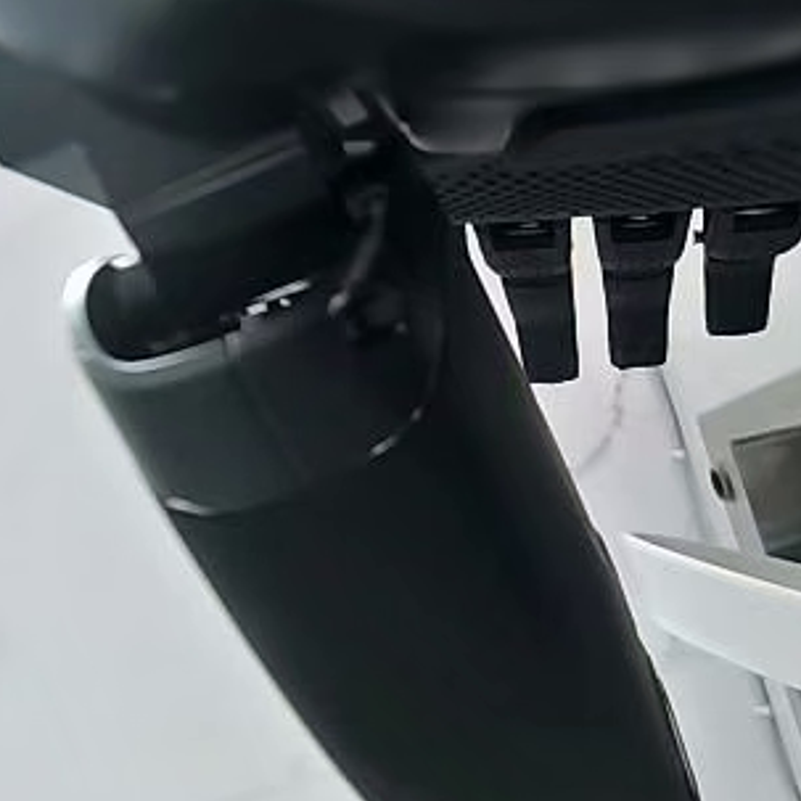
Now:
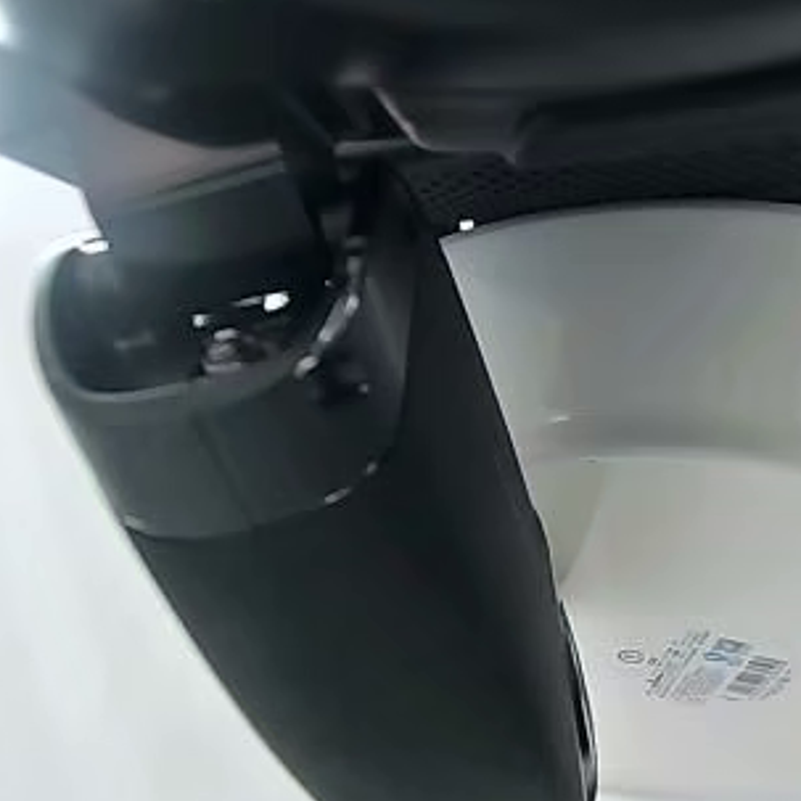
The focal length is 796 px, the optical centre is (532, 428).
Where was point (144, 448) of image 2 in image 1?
on the gripper
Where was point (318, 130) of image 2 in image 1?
on the gripper
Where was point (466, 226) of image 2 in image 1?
hidden
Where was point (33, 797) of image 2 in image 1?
out of view
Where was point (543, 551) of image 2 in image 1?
moved
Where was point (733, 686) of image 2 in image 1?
hidden
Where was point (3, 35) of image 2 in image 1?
on the gripper
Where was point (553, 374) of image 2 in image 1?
hidden
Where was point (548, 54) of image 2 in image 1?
on the gripper
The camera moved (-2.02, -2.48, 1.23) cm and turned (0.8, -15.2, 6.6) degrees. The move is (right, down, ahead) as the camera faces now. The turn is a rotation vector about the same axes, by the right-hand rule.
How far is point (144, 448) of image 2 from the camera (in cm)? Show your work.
Match in image 1: it moves with the camera, so can't triangulate
Estimated depth: about 5.7 cm
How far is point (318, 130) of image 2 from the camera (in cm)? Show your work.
Match in image 1: it moves with the camera, so can't triangulate
Estimated depth: about 5.6 cm
